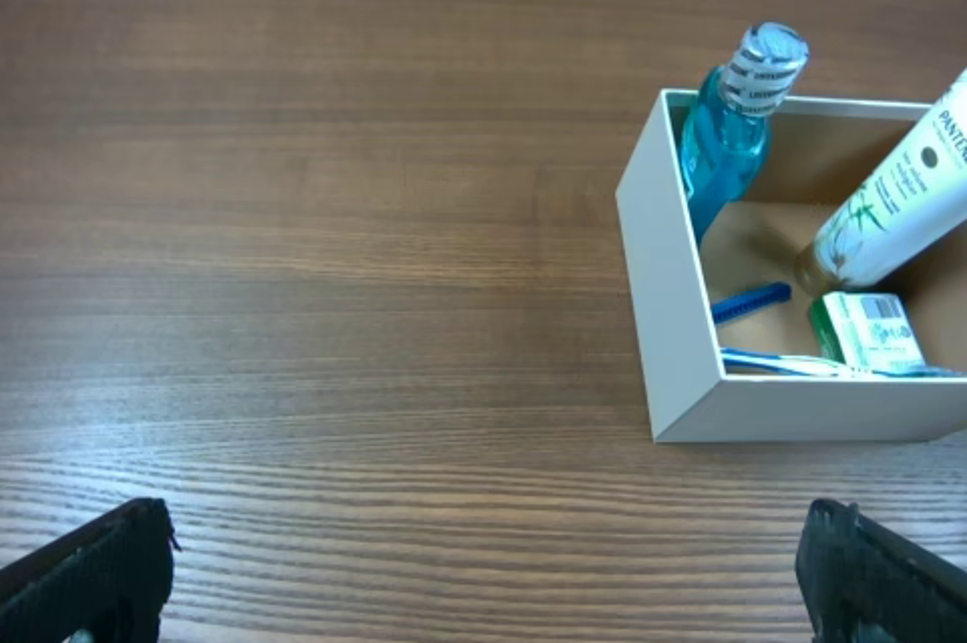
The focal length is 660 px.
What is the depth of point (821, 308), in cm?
41.7
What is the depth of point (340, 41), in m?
0.518
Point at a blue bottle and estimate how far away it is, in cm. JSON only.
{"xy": [744, 89], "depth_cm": 31.1}
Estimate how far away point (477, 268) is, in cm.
43.1
